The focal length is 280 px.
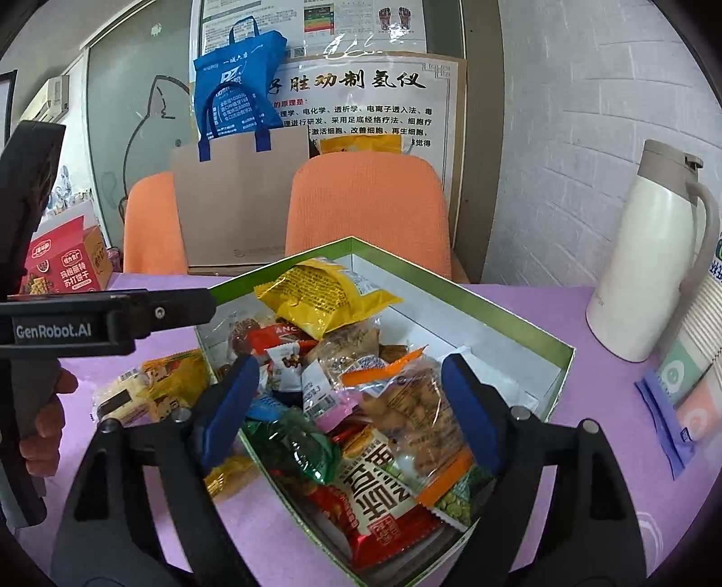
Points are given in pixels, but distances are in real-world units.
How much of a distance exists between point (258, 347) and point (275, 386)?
3.5cm

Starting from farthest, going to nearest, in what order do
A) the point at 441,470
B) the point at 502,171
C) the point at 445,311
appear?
the point at 502,171 → the point at 445,311 → the point at 441,470

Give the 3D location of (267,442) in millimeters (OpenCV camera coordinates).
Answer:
(-44, 87, 129)

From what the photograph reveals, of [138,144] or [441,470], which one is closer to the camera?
[441,470]

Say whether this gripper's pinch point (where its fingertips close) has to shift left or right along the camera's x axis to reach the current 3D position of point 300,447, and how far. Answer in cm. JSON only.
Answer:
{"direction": "left", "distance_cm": 2.6}

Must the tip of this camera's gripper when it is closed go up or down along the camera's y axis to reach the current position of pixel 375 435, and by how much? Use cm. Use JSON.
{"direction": "down", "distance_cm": 5.5}

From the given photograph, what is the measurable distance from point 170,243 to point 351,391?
2.871 feet

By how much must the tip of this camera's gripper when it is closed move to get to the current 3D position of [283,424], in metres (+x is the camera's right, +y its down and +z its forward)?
(-0.037, 0.041, 0.007)

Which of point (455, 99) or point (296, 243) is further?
point (455, 99)

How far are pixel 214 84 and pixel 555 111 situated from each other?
962 mm

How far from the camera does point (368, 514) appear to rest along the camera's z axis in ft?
0.363

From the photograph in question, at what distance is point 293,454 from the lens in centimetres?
12.3

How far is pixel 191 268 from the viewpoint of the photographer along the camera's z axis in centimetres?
79.1

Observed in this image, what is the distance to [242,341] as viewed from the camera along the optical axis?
0.668 feet

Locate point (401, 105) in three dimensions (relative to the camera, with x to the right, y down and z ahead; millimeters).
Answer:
(167, -560, 731)

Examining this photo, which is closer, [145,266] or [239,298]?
[239,298]

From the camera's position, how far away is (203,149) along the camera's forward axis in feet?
2.057

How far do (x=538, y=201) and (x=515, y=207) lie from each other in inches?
5.42

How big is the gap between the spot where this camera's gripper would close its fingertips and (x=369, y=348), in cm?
5.8

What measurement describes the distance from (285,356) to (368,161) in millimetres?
511

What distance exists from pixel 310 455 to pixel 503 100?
3.302ft

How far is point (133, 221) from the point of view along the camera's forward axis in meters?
0.779

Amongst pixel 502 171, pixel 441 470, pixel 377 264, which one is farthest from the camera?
pixel 502 171

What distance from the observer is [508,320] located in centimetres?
20.1

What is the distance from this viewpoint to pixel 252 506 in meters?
0.136

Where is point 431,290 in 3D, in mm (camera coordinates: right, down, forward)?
(81, 6, 263)

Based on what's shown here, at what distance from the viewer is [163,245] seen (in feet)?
2.558
